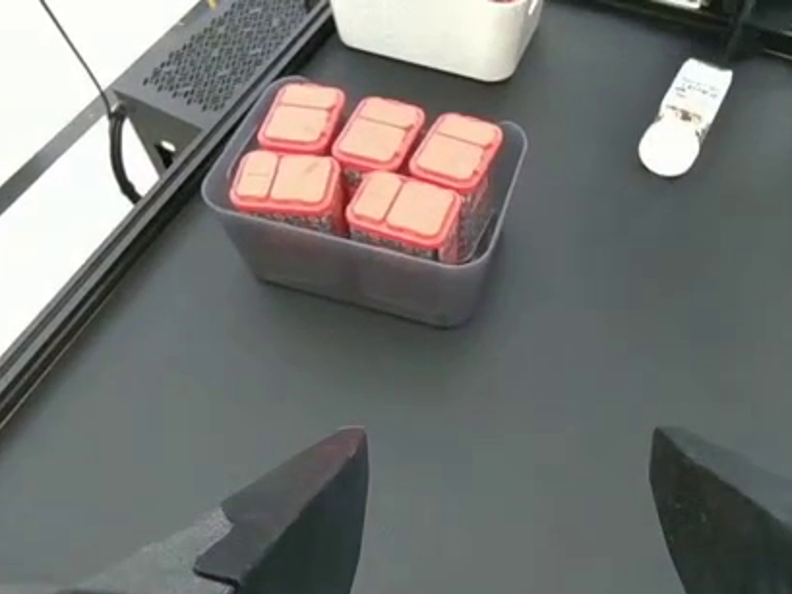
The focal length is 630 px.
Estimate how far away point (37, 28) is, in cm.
201.6
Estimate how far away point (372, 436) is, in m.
0.411
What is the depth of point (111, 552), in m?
0.370
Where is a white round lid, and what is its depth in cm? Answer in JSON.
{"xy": [667, 144], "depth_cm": 52.0}
